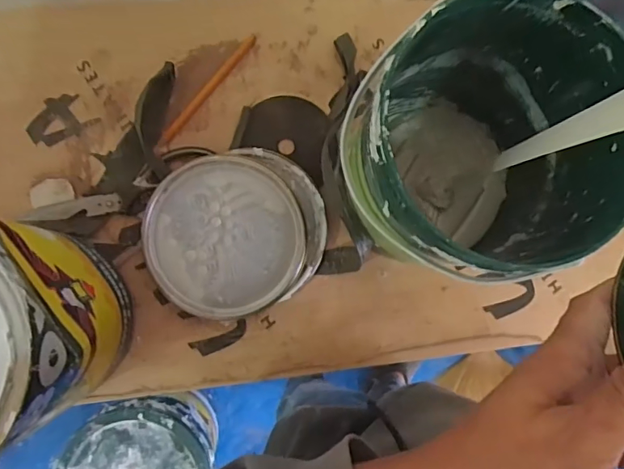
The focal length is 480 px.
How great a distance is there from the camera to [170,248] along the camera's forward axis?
45.1 centimetres

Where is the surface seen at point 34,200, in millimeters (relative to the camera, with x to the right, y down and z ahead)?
(-266, -33, 459)

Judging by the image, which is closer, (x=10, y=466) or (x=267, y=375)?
(x=267, y=375)

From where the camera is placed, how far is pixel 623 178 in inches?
11.84

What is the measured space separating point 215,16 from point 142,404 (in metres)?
0.81

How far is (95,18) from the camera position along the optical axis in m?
0.48

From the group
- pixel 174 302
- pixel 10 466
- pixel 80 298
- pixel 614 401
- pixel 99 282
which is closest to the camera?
pixel 614 401

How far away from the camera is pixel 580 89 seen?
13.38 inches

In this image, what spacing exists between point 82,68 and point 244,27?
0.17m

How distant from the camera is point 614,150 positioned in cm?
32.1

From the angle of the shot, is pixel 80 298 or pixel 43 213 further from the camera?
pixel 43 213

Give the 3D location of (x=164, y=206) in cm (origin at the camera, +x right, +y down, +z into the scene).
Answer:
(-13.9, -2.6, 45.2)

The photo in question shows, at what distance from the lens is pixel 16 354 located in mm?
268

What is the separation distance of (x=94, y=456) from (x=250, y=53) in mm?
871

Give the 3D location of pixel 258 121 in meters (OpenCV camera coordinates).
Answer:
(-0.054, -0.114, 0.484)

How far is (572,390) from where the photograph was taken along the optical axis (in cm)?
21.0

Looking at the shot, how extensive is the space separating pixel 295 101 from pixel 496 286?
0.28m

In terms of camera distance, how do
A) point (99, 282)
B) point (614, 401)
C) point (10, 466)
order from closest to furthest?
point (614, 401)
point (99, 282)
point (10, 466)

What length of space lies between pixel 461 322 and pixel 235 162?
277 millimetres

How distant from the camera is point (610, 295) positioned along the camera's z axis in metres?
0.24

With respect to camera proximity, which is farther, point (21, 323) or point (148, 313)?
point (148, 313)

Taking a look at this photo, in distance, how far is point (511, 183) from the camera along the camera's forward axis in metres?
0.46

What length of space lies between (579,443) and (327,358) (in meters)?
0.31
